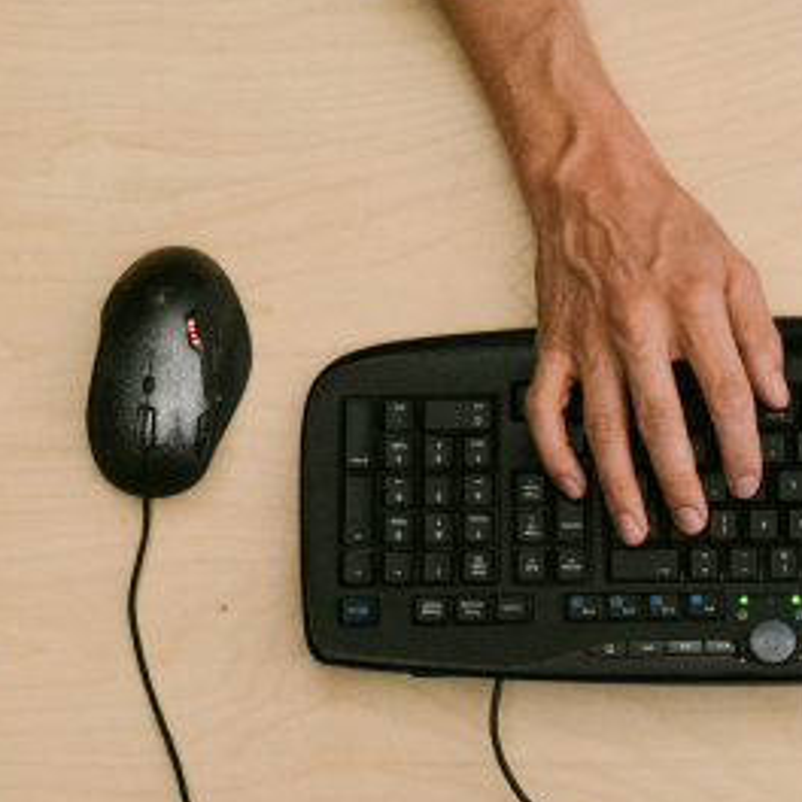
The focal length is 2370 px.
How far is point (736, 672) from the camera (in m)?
1.11
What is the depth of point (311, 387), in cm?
115.9
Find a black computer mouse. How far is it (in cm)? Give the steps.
Pixel: (165, 372)
Edge pixels: (144, 493), (189, 247)
Apparent size = √((189 − 144)² + (493 − 247)²) = 250 px
True size ≈ 12.1 cm
Distance from the camera = focal length × true size ÷ apparent size = 2370 × 12.1 ÷ 250 = 114.7 cm
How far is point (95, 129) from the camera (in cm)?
120.5
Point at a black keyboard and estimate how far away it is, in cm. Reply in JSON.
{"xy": [757, 560], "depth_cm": 113.0}
